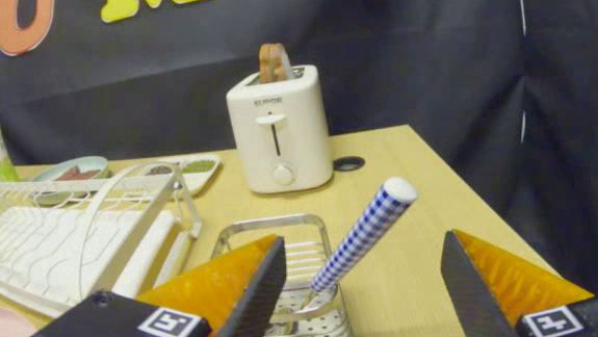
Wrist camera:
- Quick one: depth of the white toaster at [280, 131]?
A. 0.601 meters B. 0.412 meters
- B
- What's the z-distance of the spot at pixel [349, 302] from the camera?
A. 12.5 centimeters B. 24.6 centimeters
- B
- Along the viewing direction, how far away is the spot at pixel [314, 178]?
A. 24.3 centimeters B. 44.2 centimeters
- B
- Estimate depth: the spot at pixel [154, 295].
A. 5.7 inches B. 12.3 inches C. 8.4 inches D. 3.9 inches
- D
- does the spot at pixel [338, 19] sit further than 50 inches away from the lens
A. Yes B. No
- B
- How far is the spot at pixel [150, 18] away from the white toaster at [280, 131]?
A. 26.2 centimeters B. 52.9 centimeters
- B
